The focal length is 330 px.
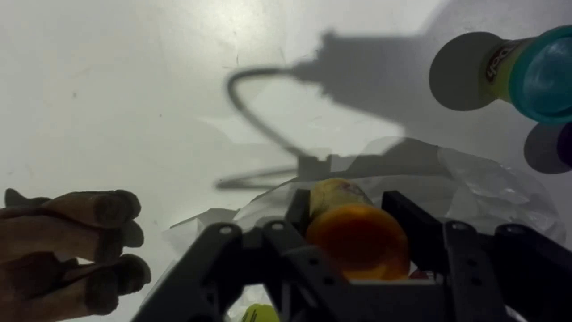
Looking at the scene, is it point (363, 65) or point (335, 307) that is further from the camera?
point (363, 65)

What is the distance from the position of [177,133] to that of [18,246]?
0.457ft

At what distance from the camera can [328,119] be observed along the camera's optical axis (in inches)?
9.67

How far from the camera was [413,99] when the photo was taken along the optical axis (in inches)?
9.32

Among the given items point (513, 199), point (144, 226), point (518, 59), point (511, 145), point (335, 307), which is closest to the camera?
point (335, 307)

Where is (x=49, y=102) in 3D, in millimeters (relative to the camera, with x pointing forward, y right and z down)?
(255, -185, -47)

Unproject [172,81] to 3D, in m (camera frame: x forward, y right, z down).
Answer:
(0.243, -0.085, -0.060)

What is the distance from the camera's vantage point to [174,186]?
10.75 inches

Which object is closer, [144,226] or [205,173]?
[205,173]

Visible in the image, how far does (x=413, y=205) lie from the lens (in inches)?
5.67

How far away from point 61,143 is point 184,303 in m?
0.245

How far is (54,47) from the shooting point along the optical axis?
0.240 metres

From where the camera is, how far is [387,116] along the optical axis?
24.2cm

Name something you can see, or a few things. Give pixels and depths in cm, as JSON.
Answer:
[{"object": "dark orange lid", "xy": [355, 230], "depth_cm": 13.8}]

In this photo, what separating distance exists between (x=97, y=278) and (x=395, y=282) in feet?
0.819

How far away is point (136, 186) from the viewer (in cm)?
27.5

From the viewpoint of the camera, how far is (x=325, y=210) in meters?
0.149

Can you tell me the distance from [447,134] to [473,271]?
0.572 feet
